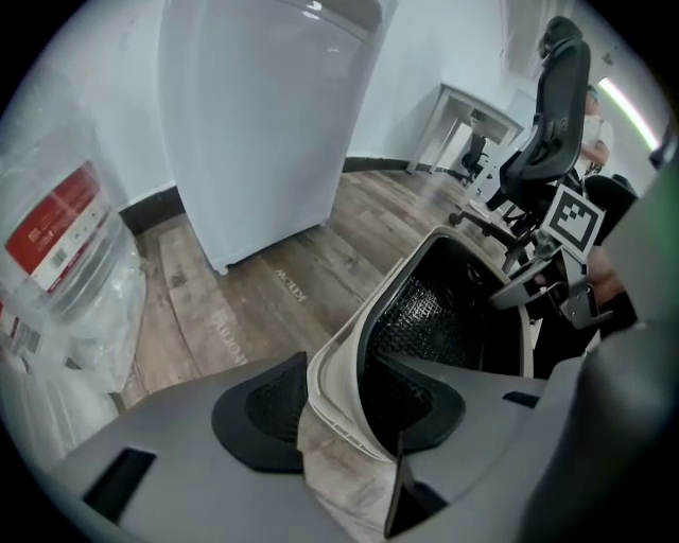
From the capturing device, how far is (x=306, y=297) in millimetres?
294

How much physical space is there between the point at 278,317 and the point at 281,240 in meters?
0.188

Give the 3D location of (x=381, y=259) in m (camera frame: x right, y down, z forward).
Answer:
(0.111, -0.037, 0.412)

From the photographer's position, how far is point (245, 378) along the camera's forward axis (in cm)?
6.4

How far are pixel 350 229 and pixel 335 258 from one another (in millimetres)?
128

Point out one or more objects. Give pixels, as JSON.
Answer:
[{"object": "rim wall", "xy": [345, 345]}]

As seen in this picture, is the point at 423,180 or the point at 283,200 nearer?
the point at 283,200

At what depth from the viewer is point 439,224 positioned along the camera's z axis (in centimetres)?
67.5

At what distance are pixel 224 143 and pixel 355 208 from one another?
45.8 cm

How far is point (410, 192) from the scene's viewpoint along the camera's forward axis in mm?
821

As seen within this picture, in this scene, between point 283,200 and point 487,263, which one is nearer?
point 487,263

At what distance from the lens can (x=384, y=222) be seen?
529 mm

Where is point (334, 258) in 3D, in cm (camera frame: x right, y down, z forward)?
(-1.1, -3.5, 37.1)

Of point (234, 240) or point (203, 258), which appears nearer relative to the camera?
point (234, 240)

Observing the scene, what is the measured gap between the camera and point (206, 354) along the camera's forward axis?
18.9 cm

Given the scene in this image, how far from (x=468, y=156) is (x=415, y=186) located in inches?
100.38

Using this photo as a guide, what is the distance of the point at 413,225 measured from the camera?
58.1cm

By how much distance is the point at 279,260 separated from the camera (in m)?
0.327
